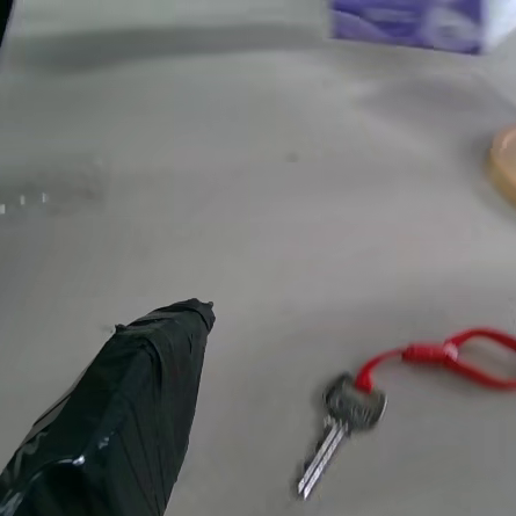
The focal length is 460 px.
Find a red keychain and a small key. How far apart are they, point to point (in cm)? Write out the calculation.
Red keychain: pixel (427, 354), depth ~ 19.5 cm
Small key: pixel (354, 411), depth ~ 17.7 cm
Gap across the image ~ 3.8 cm
Depth gap = 19.5 - 17.7 = 1.8 cm
Total distance = sqrt(gap across the image**2 + depth gap**2) = sqrt(3.8**2 + 1.8**2) = 4.2 cm
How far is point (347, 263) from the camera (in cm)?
23.5
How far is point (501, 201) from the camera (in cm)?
29.0
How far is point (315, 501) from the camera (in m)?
0.155
